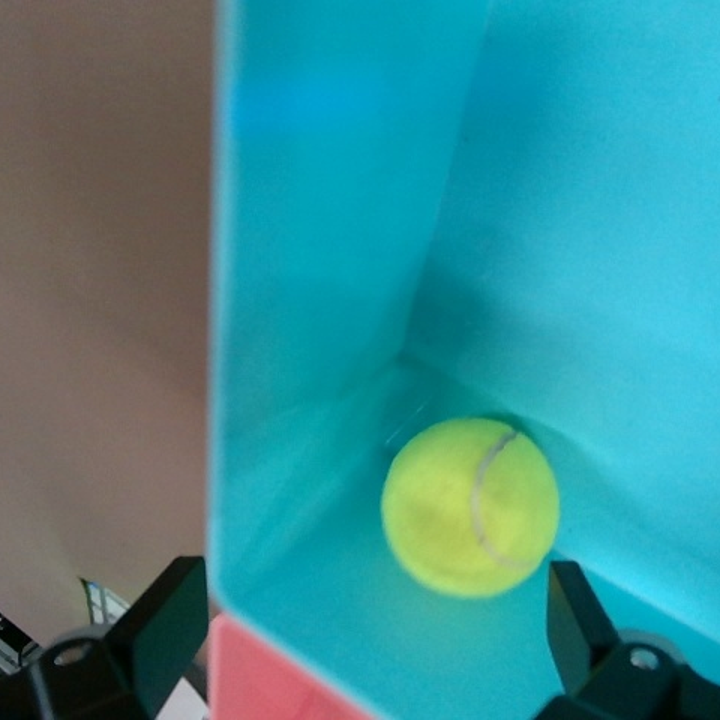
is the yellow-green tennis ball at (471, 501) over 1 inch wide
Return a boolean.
True
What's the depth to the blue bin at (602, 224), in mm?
180 millimetres.
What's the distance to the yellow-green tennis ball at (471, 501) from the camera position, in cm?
19.7 centimetres.
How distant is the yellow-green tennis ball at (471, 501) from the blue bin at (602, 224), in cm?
10.0 centimetres.
